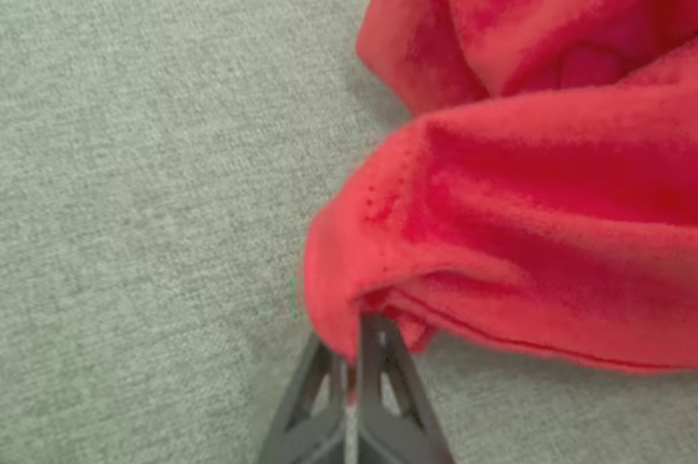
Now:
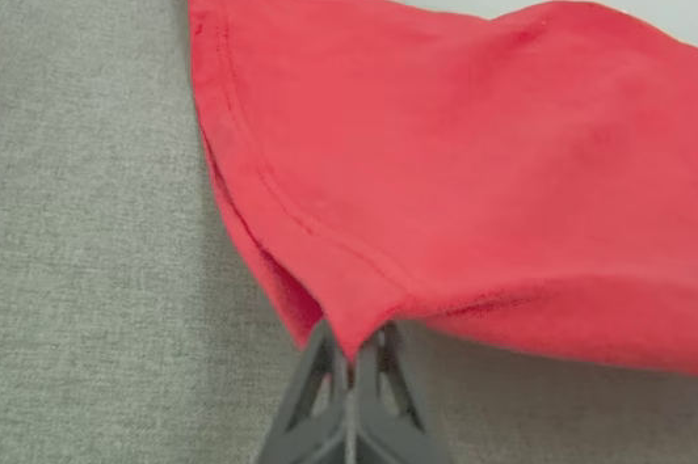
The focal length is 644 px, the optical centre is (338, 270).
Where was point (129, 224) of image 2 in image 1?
out of view
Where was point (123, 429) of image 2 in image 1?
[36, 414]
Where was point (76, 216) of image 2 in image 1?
out of view
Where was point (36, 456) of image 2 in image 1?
out of view
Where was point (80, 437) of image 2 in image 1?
out of view
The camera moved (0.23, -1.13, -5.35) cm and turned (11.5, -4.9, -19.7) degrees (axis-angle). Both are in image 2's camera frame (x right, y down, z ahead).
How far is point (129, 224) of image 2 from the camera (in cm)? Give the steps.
In image 1: out of view, so can't triangulate
Depth ~ 20.4 cm
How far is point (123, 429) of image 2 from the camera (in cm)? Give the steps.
In image 1: (36, 414)
Lens distortion: small
Corrected for the turn = (36, 414) rotated by (-11.5, 4.9, 19.7) degrees = (34, 441)
Parallax in x = 34 - 123 = -89 px
Pixels from centre = 34 - 338 = -304 px
Depth = (focal length * move right - pixels from centre * move ahead) / parallax = (644 * 0.23 - (-304) * (-5.35)) / (-89) = (148.12 - 1626.4) / (-89) = -1478.28 / (-89) = 16.6 cm
